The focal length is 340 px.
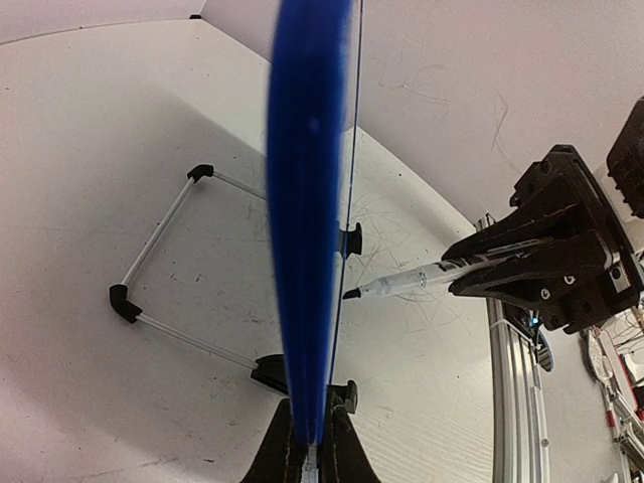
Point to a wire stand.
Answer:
(122, 302)

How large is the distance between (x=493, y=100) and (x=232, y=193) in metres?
0.506

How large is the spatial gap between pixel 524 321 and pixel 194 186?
48.9 cm

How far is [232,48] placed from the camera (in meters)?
0.551

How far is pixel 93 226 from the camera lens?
204 mm

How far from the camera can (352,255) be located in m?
0.344

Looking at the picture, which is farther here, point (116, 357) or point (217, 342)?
point (217, 342)

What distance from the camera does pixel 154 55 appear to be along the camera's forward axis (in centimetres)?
39.4

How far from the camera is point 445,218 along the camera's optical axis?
1.831 ft

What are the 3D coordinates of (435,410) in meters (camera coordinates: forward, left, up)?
(0.265, -0.108, -0.155)

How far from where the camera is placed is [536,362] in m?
0.402

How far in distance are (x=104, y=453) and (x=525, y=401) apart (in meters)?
0.422

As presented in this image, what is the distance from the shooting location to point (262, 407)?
193 mm

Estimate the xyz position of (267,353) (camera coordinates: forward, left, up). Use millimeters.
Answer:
(221, 31, -80)

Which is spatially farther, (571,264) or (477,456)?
(477,456)

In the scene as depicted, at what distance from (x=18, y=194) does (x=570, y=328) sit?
0.371m

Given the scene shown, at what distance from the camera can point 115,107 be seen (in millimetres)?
289

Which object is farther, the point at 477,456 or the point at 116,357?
the point at 477,456
